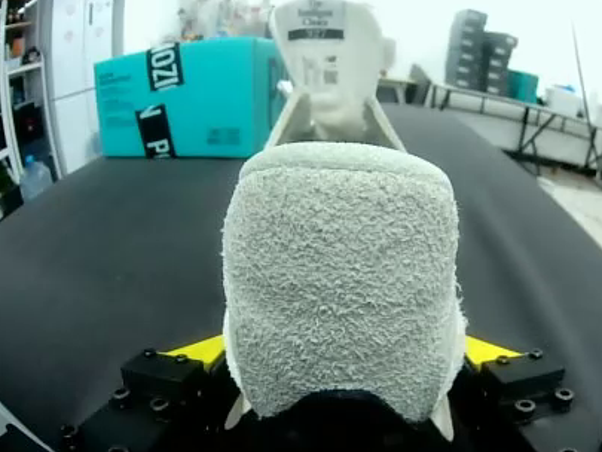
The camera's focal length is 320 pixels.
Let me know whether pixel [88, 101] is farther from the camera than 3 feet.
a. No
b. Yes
b.
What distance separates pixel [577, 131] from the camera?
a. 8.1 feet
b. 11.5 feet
a.
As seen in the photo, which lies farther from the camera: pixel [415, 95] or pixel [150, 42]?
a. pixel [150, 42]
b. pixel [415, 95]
a.
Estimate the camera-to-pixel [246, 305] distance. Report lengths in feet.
0.2 feet
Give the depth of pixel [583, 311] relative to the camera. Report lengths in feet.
0.5 feet
